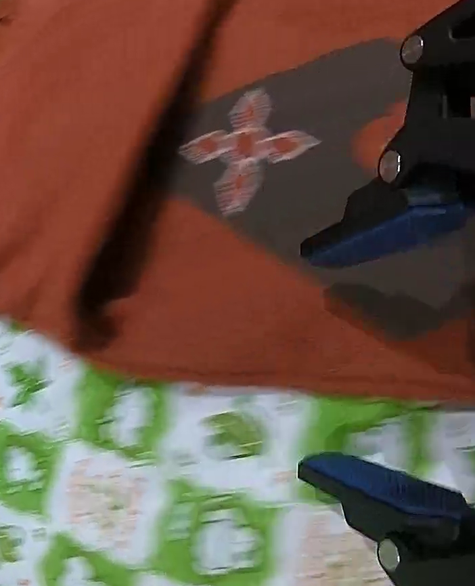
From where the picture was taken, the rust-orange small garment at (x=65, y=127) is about 19.8 centimetres away.
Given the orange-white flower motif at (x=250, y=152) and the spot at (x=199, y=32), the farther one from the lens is the spot at (x=199, y=32).
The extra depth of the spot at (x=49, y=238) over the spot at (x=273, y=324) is 2.9 centimetres.
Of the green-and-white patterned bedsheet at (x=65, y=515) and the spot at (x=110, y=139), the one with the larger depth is the spot at (x=110, y=139).
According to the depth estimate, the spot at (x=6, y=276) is 17.0 centimetres from the camera.
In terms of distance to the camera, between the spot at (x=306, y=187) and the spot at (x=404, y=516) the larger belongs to the spot at (x=306, y=187).
